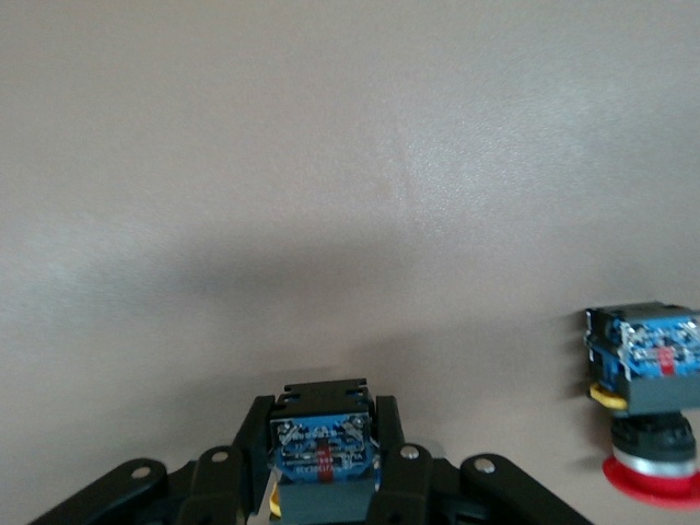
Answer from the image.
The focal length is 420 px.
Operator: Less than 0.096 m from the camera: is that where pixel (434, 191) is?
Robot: no
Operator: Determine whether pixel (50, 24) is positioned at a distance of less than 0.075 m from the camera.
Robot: no
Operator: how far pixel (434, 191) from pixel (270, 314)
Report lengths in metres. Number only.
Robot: 0.093
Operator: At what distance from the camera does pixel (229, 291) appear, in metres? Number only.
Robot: 0.197
